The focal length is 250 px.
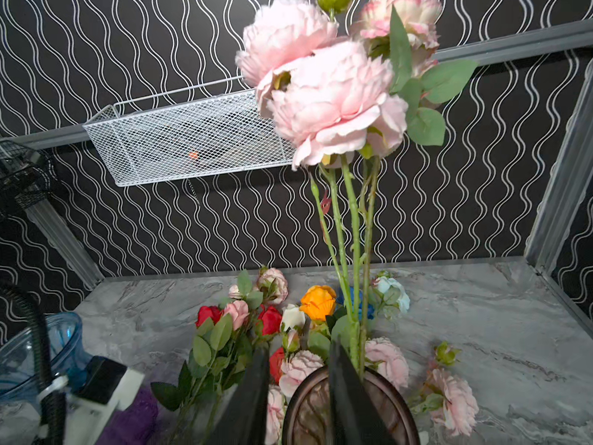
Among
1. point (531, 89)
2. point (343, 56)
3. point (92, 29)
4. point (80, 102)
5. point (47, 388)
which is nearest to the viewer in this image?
point (343, 56)

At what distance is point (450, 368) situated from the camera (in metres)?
0.398

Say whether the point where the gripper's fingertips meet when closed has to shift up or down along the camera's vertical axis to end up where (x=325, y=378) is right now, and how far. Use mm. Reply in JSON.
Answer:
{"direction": "down", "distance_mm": 77}

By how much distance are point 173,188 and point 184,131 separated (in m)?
0.278

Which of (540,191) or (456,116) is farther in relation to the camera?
(540,191)

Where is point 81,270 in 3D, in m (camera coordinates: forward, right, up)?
(0.754, -0.646, -0.133)

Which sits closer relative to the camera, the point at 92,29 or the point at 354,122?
the point at 354,122

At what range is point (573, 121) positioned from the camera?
42.4 cm

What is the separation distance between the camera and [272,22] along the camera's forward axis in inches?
6.13

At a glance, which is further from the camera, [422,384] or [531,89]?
[531,89]

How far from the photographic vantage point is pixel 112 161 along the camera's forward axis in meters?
0.428

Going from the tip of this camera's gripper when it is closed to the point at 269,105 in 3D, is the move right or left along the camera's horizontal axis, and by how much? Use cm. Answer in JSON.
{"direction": "left", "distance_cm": 1.8}

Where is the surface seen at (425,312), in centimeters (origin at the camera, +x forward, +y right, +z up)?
(48.4, 25.0, -16.3)

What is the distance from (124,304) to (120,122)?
1.547ft

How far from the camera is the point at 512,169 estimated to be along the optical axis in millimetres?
481

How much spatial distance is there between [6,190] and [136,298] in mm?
339

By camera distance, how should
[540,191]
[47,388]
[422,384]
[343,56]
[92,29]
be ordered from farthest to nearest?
[540,191] → [92,29] → [422,384] → [47,388] → [343,56]

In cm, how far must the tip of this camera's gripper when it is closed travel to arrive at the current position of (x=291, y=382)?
28.8

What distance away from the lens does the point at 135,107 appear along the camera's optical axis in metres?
0.519

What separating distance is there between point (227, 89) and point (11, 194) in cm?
49.7

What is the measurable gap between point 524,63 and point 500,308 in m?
0.397

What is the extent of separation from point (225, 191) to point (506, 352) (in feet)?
1.998

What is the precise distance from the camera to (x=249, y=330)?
0.504 m

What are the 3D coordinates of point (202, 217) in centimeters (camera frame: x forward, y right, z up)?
(64.5, -24.3, 1.4)

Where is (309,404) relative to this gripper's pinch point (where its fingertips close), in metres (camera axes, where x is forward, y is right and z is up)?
(0.114, 0.011, -0.093)

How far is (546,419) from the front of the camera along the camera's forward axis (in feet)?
1.086

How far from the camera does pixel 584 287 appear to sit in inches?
18.56
